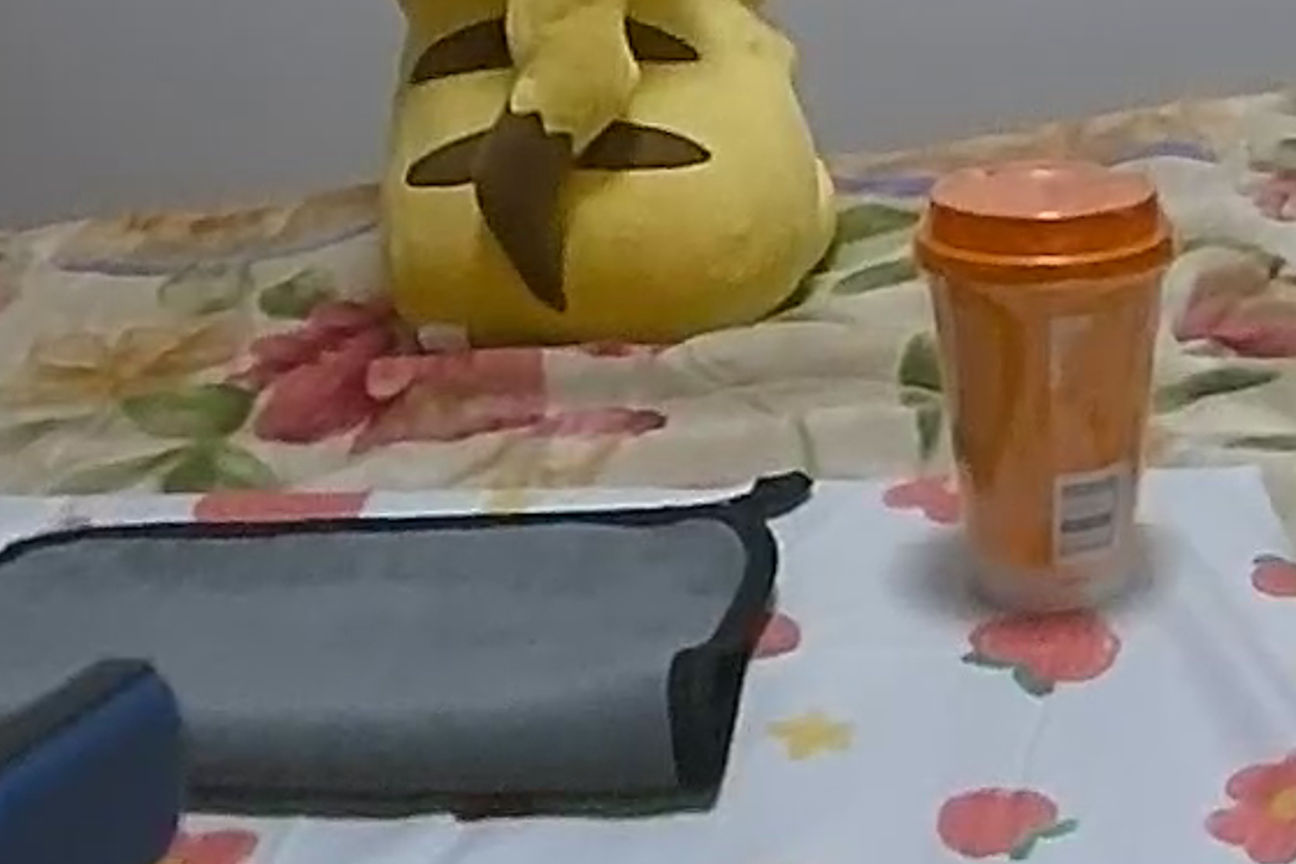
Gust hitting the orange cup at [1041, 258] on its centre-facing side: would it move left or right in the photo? right
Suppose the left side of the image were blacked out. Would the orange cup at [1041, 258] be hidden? no
